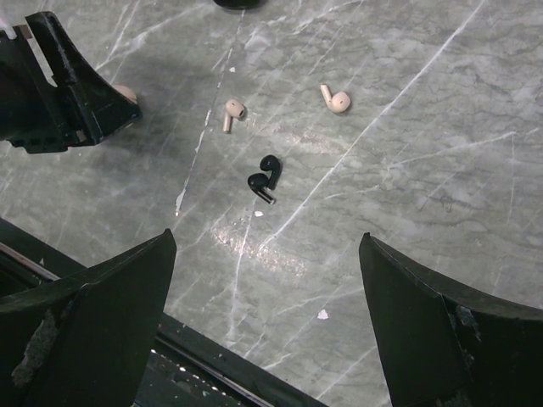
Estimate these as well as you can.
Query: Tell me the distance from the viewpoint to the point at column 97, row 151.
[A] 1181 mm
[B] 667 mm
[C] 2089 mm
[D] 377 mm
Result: D
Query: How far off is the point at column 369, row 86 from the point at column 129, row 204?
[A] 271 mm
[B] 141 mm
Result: A
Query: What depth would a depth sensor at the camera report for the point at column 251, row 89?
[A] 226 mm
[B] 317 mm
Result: B
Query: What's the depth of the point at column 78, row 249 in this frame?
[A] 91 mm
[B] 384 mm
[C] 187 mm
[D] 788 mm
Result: B
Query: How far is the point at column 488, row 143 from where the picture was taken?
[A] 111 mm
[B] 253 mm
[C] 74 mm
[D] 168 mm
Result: B
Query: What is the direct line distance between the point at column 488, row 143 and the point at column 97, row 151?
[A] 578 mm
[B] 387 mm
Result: B
